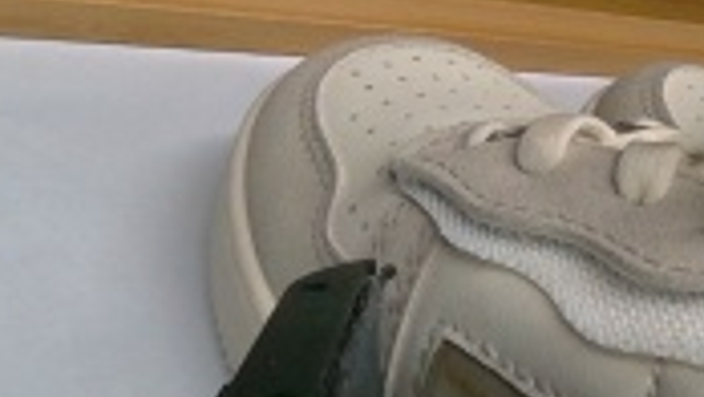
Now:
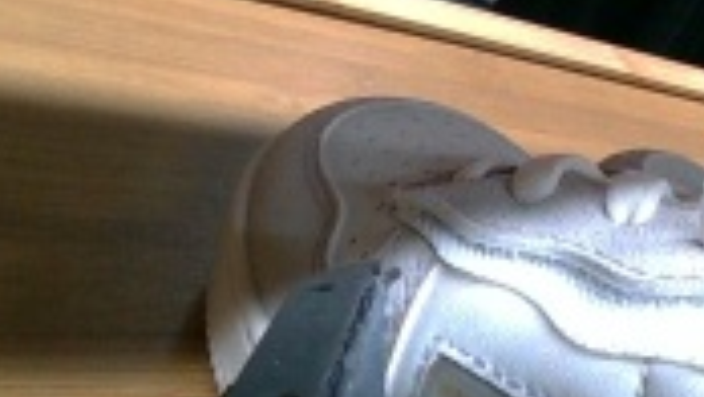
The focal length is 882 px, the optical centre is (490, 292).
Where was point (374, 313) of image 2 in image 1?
moved
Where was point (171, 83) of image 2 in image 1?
out of view
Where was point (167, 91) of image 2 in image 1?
out of view
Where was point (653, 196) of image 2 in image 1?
moved
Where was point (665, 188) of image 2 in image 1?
moved
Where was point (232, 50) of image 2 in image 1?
out of view
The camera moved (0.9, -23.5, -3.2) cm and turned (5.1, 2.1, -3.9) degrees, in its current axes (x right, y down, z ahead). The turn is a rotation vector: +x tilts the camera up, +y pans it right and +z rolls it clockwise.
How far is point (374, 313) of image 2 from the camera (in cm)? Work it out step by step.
Match in image 1: it moved, so can't triangulate
Estimated depth ≈ 9.2 cm
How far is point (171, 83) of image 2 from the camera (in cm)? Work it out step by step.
Match in image 1: out of view, so can't triangulate
Estimated depth ≈ 19.9 cm
